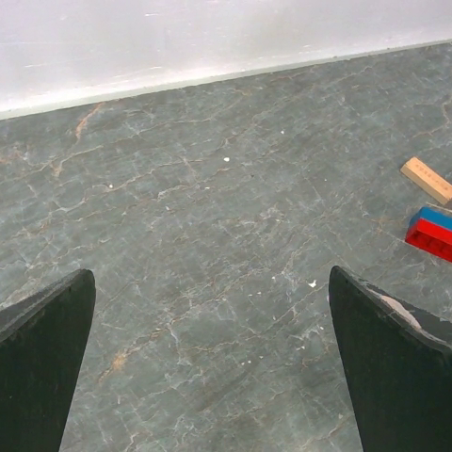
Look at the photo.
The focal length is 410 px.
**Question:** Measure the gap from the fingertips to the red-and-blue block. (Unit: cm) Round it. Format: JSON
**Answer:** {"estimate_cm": 43}

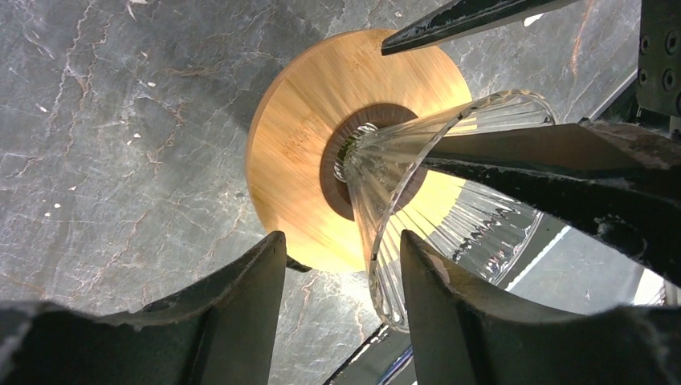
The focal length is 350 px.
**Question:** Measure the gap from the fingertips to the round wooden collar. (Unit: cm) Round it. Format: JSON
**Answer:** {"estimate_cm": 6}

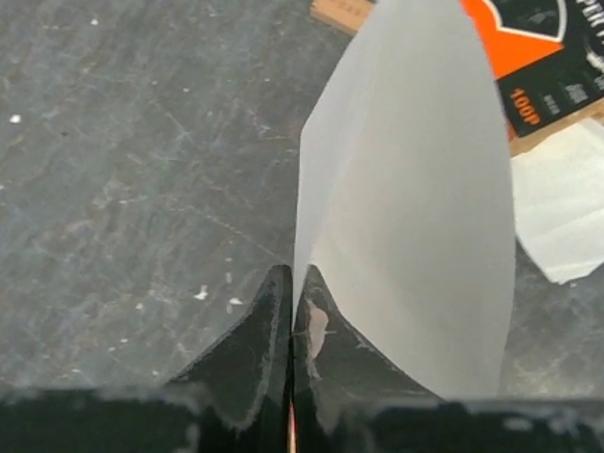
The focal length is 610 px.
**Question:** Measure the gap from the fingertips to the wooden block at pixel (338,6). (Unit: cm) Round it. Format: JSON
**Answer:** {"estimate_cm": 35}

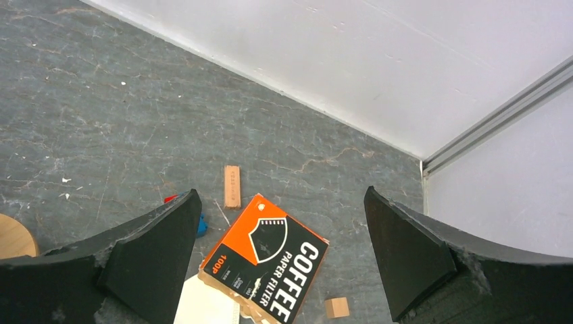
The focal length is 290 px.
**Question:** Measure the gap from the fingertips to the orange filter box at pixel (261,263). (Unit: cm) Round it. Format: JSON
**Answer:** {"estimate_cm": 27}

